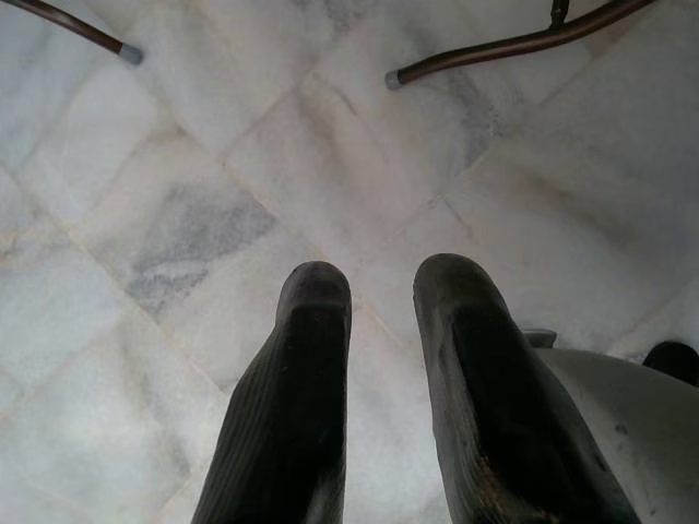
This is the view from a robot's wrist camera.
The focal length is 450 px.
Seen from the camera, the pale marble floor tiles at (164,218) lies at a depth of 69.1 centimeters.
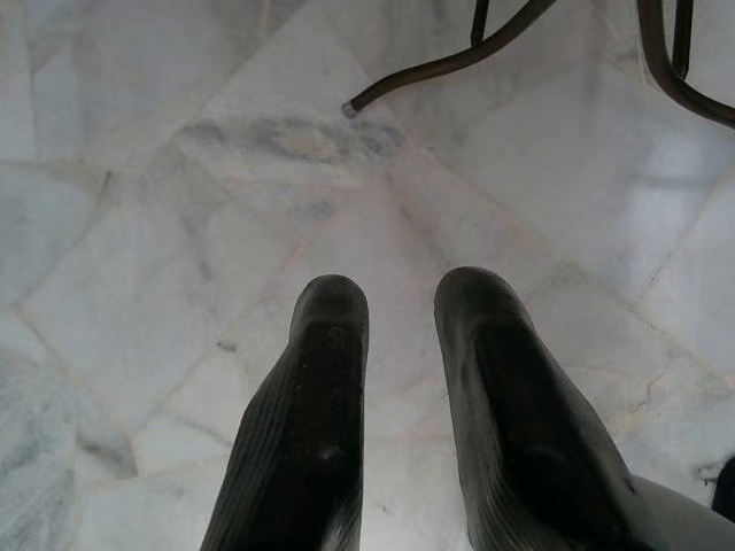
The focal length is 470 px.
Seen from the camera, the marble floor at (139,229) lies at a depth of 78.8 centimeters.
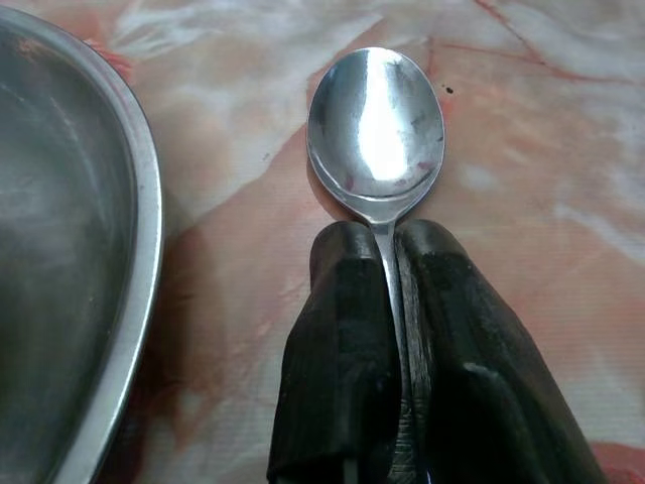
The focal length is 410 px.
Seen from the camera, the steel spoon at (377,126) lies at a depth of 11.2 centimeters.
